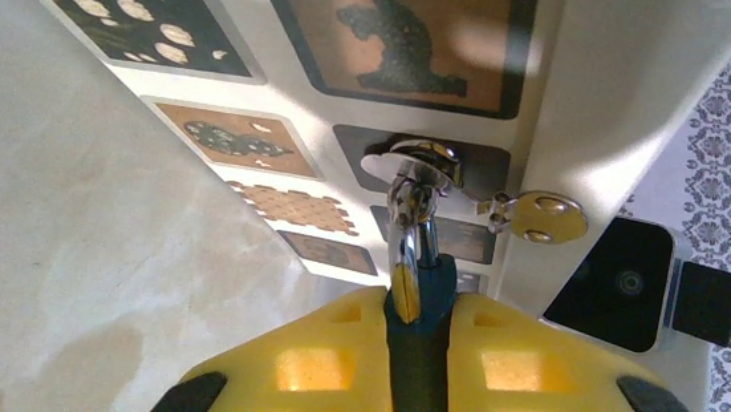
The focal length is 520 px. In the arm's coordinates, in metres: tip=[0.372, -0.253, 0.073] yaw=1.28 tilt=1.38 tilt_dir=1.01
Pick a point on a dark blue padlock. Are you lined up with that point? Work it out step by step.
Dark blue padlock: at (422, 364)
Going straight down, the gripper lands at: (137, 264)
Offset right in the image: about -0.009 m (measured in the arm's xy plane; from this camera angle, the point appears right of the landing spot)
Offset up in the image: about 0.003 m
Image right, in the arm's axes = (cos(yaw), sin(yaw)) = (cos(1.28), sin(1.28)) = (0.287, 0.958)
Image up, in the arm's axes = (-sin(yaw), cos(yaw)) = (-0.958, 0.287)
Move = offset right * image right + offset up * image up = -0.009 * (0.287, 0.958) + 0.003 * (-0.958, 0.287) = (-0.005, -0.008) m
New position = tip + move = (0.372, -0.253) + (-0.005, -0.008) = (0.367, -0.261) m
Length of the move = sqrt((-0.005)^2 + (-0.008)^2) = 0.009 m
Lined up (within 0.02 m)? 0.009 < 0.02, so yes
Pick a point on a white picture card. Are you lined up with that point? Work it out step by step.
White picture card: at (397, 32)
Going straight down, the gripper lands at: (137, 264)
Offset right in the image: about 0.003 m
Offset up in the image: about 0.056 m
Image right, in the arm's axes = (cos(yaw), sin(yaw)) = (cos(1.28), sin(1.28)) = (0.287, 0.958)
Image up, in the arm's axes = (-sin(yaw), cos(yaw)) = (-0.958, 0.287)
Move = offset right * image right + offset up * image up = 0.003 * (0.287, 0.958) + 0.056 * (-0.958, 0.287) = (-0.053, 0.019) m
New position = tip + move = (0.372, -0.253) + (-0.053, 0.019) = (0.319, -0.234) m
Length of the move = sqrt((-0.053)^2 + 0.019^2) = 0.056 m
Lined up (within 0.02 m)? 0.056 >= 0.02, so no
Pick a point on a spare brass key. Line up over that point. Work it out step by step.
Spare brass key: at (547, 215)
Going straight down, the gripper lands at: (137, 264)
Offset right in the image: about 0.009 m
Offset up in the image: about 0.023 m
Image right, in the arm's axes = (cos(yaw), sin(yaw)) = (cos(1.28), sin(1.28)) = (0.287, 0.958)
Image up, in the arm's axes = (-sin(yaw), cos(yaw)) = (-0.958, 0.287)
Move = offset right * image right + offset up * image up = 0.009 * (0.287, 0.958) + 0.023 * (-0.958, 0.287) = (-0.019, 0.015) m
New position = tip + move = (0.372, -0.253) + (-0.019, 0.015) = (0.353, -0.238) m
Length of the move = sqrt((-0.019)^2 + 0.015^2) = 0.024 m
Lined up before the move (within 0.02 m)? 0.024 >= 0.02, so no
